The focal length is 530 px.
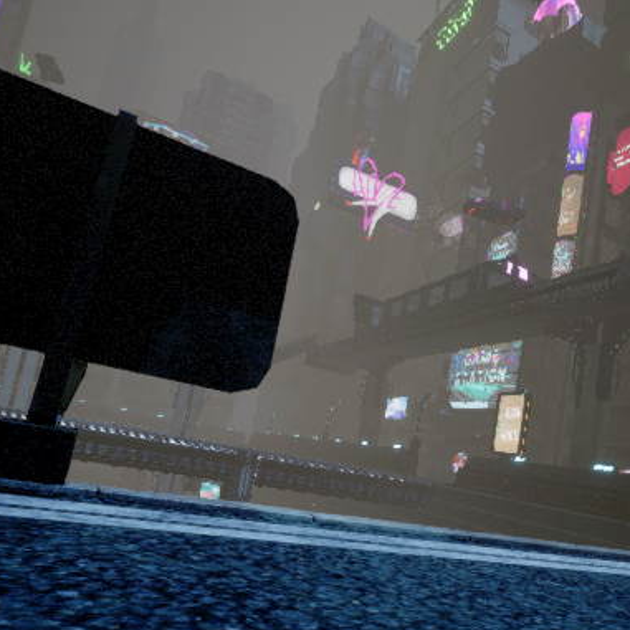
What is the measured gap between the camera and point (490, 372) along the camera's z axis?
47.1m

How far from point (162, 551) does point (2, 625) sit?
0.81 meters

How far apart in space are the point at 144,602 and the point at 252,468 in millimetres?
28981

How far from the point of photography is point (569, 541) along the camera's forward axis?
2256cm

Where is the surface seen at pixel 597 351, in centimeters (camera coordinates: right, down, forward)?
(1598, 212, 2875)

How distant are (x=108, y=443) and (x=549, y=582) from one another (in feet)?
91.2

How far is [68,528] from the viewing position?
1.84 m

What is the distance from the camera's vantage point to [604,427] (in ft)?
92.4

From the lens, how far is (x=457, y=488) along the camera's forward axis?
31010mm

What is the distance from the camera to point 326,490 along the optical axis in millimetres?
30532

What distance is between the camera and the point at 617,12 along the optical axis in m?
46.8

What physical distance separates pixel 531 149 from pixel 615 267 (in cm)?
3155

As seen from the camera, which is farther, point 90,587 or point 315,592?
point 315,592

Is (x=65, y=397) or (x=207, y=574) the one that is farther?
(x=65, y=397)

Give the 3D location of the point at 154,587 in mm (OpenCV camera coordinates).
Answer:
(-411, 704, 1300)

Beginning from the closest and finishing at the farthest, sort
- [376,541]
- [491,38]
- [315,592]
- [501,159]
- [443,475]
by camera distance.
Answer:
[315,592], [376,541], [443,475], [501,159], [491,38]

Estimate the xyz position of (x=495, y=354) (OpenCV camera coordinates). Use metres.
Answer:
(16.55, 3.79, 47.22)

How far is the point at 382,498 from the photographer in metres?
31.8

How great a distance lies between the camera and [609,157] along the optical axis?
40022mm

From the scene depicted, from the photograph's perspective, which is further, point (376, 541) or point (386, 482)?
point (386, 482)

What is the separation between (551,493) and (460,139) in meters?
60.8

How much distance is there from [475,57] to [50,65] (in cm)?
5345

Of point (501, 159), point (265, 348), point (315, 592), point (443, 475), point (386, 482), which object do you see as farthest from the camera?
point (501, 159)
